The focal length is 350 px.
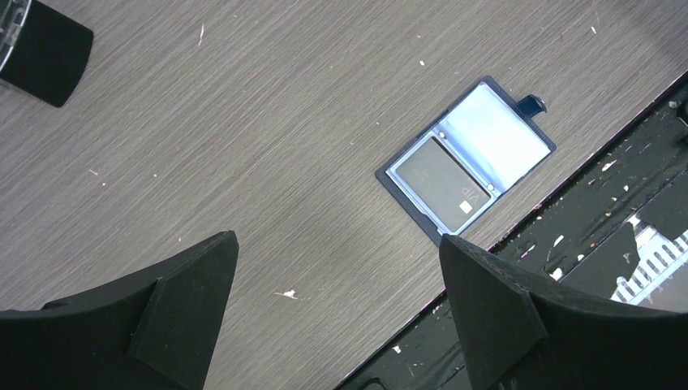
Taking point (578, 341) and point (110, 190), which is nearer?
point (578, 341)

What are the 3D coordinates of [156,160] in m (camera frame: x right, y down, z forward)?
(-0.197, -0.037, 0.368)

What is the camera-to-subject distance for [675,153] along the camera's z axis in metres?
0.357

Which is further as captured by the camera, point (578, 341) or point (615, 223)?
point (615, 223)

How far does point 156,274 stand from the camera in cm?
9.4

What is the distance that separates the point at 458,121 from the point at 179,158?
0.956 feet

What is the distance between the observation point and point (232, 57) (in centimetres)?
37.5

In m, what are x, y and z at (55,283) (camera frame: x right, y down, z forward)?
(-0.300, 0.091, 0.361)

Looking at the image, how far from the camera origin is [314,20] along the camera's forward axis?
0.376 metres

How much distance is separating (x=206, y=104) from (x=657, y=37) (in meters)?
0.482

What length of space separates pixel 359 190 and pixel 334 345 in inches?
6.21

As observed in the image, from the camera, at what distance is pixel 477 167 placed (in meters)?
0.352

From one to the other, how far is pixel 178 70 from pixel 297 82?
0.130 meters

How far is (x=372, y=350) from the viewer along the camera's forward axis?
34.9 centimetres

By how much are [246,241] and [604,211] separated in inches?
14.45

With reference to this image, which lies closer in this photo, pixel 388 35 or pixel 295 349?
pixel 295 349

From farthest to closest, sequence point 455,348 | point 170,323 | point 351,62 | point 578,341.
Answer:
point 351,62
point 455,348
point 170,323
point 578,341

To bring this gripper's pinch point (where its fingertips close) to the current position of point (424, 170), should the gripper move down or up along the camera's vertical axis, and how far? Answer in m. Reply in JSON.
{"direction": "up", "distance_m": 0.044}

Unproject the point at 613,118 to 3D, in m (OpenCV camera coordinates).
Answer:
(0.281, -0.081, 0.361)

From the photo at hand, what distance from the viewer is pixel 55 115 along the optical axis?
1.229ft

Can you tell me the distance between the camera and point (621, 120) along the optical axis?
361 millimetres

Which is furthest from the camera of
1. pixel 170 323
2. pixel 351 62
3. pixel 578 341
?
pixel 351 62

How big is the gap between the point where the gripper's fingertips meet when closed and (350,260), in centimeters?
21.2

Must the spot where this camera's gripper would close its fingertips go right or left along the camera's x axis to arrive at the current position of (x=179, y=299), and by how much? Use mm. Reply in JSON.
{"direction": "left", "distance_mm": 42}

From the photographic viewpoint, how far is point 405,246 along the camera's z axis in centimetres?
35.6

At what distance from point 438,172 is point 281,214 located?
0.165m

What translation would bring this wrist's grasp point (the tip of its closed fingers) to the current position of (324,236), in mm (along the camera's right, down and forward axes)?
(-16, 23, 209)
